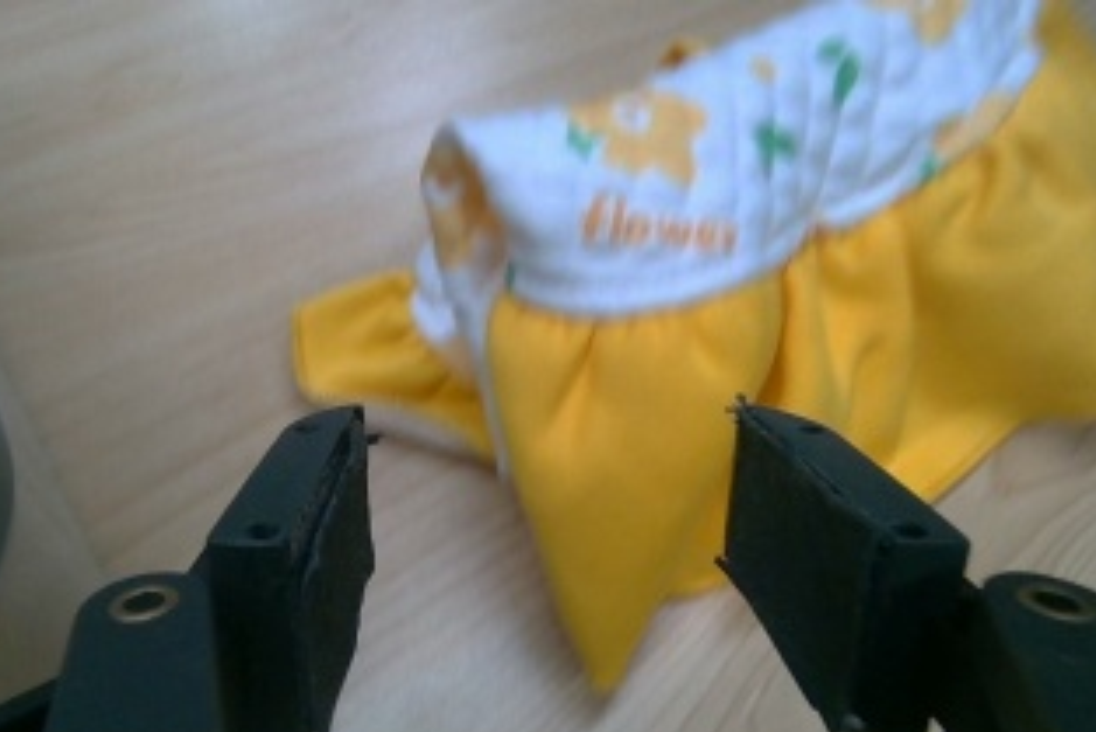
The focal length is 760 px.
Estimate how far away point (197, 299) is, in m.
0.218
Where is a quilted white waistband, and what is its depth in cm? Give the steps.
Position in the image: (761, 159)
Edges: (705, 54), (774, 267)
Apparent size = √((774 − 705)² + (267 − 54)²) = 224 px
Physical size ≈ 4.9 cm
Depth = focal length × physical size ÷ apparent size = 760 × 4.9 ÷ 224 = 16.6 cm
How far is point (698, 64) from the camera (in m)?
0.164
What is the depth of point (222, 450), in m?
0.191
